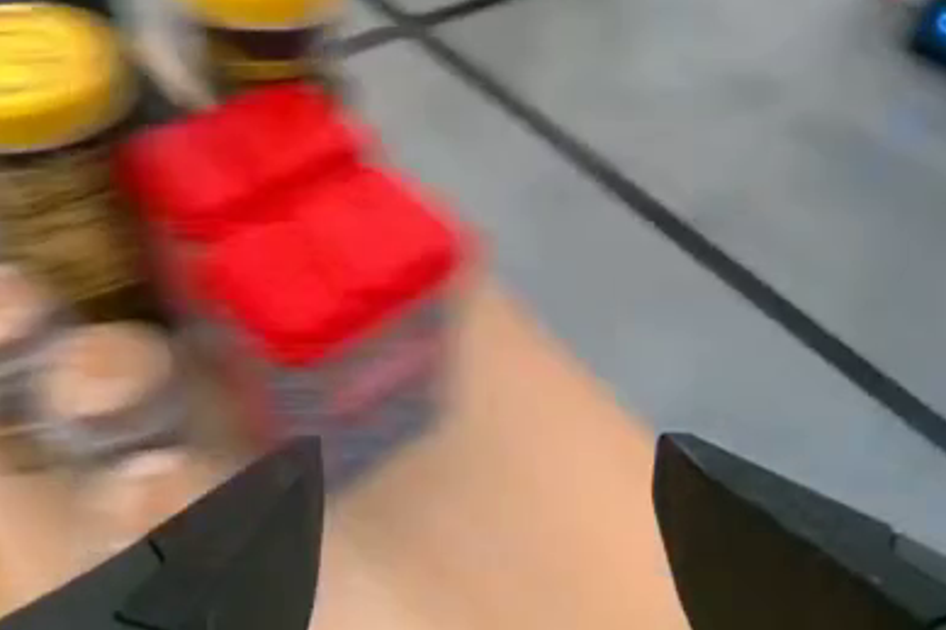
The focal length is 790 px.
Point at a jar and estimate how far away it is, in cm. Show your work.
Position in the image: (13, 83)
Edges: (5, 6), (28, 268)
Apparent span = √((28 − 5)² + (268 − 6)²) = 263 px
True span ≈ 7.3 cm
Distance from the camera = focal length × true span / apparent span = 790 × 7.3 / 263 = 21.9 cm
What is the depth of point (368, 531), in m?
0.24
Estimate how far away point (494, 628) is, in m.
0.23
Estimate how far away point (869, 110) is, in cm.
203.8
